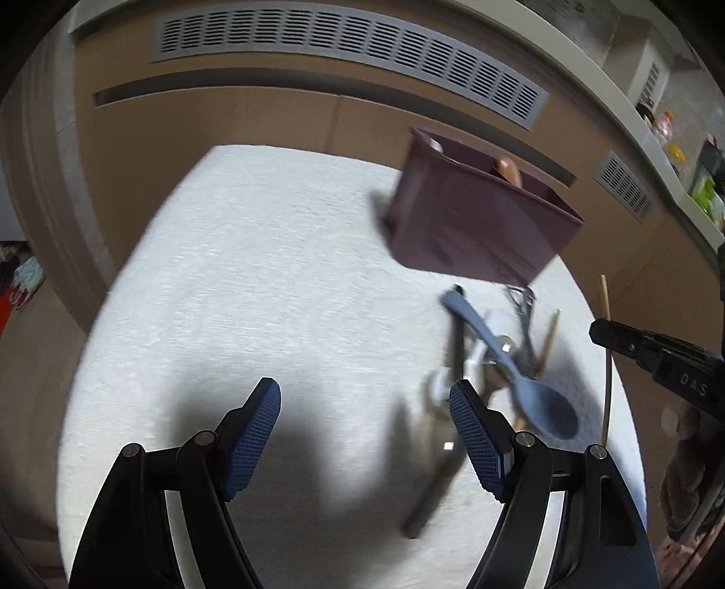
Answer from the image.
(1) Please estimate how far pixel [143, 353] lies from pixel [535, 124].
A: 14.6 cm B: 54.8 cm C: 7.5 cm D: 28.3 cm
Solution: B
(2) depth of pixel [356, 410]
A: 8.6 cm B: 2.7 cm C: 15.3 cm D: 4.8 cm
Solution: C
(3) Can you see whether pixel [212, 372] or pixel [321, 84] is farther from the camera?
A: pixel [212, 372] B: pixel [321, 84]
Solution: B
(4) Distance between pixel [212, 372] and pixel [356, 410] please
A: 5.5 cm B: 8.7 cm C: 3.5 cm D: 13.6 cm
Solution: B
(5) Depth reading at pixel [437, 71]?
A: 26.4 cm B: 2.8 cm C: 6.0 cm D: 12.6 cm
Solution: A
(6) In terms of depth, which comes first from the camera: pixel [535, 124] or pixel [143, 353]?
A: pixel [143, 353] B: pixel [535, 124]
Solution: A
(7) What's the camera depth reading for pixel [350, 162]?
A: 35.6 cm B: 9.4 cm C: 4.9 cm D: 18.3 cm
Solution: A
